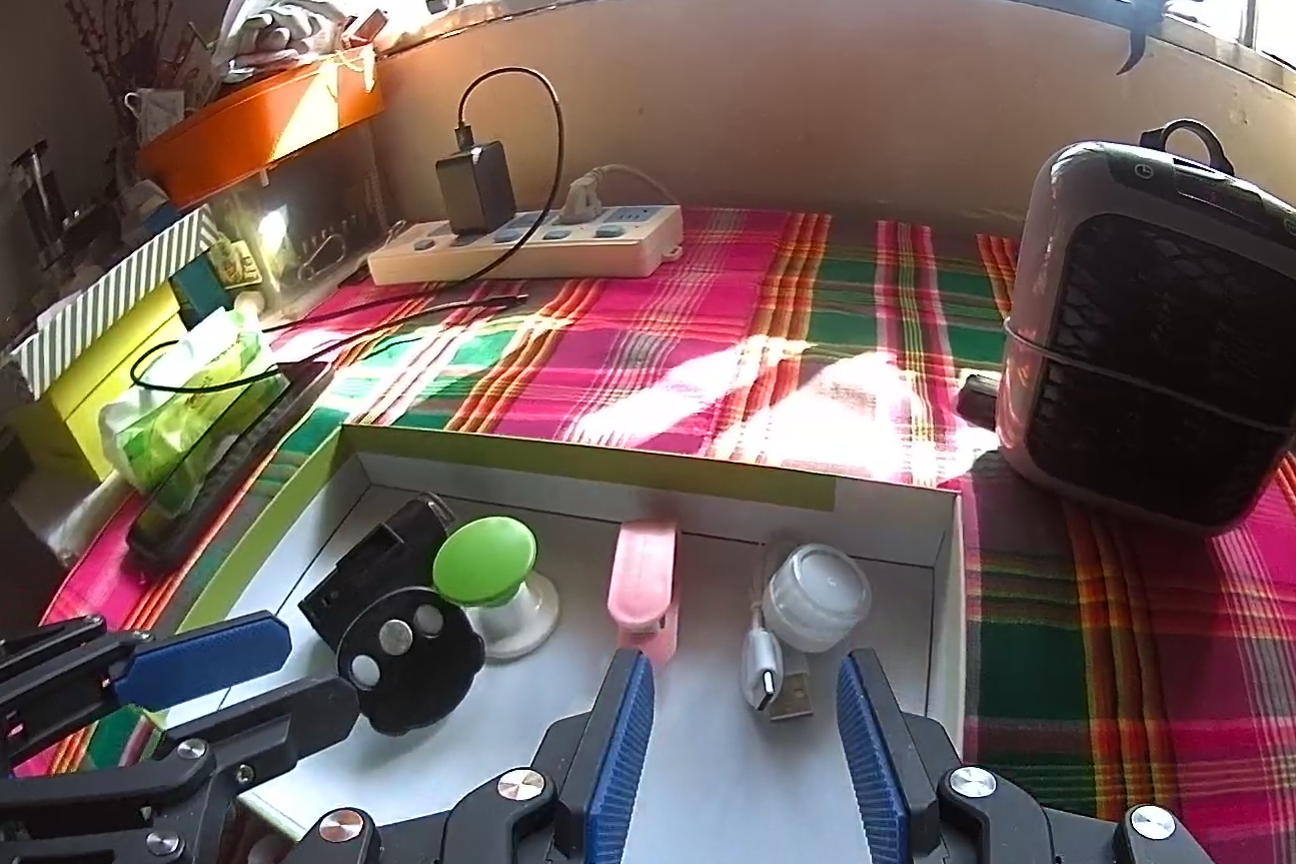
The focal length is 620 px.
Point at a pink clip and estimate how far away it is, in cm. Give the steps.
Location: (640, 601)
Edges: (608, 594), (677, 594)
Size in pixels = 677 - 608 = 69 px
Physical size ≈ 1.9 cm
Depth = focal length * physical size / size in pixels = 620 * 1.9 / 69 = 17.1 cm
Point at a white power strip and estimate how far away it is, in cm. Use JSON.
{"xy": [623, 239], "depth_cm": 35.4}
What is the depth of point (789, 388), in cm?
27.2
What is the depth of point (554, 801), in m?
0.07
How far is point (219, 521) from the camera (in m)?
0.23
